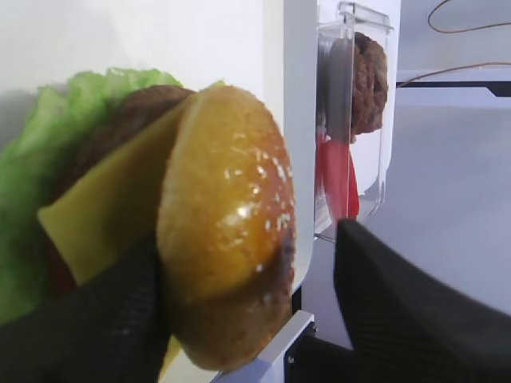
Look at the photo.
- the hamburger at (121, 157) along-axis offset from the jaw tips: 1.0 cm
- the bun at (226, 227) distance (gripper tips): 3.3 cm
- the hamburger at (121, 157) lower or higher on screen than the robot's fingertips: higher
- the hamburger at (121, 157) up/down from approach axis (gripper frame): up: 3.1 cm
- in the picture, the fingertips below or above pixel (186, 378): above
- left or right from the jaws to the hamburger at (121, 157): left
